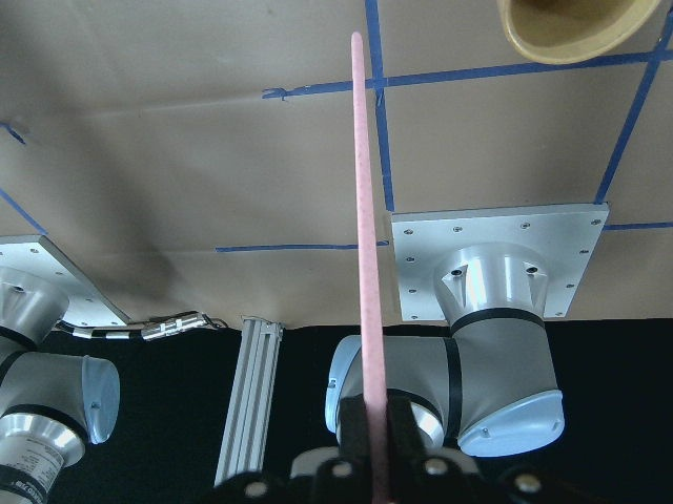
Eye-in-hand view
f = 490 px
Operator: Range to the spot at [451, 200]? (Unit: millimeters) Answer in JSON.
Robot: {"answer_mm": 574}
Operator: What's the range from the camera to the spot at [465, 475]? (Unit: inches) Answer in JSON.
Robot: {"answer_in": 4.4}
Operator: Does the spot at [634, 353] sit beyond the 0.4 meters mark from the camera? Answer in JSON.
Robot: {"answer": true}
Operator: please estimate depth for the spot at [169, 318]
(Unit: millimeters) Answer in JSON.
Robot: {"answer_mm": 862}
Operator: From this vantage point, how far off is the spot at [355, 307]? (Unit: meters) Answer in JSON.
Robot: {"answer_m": 0.794}
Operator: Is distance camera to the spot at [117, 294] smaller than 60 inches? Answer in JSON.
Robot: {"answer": true}
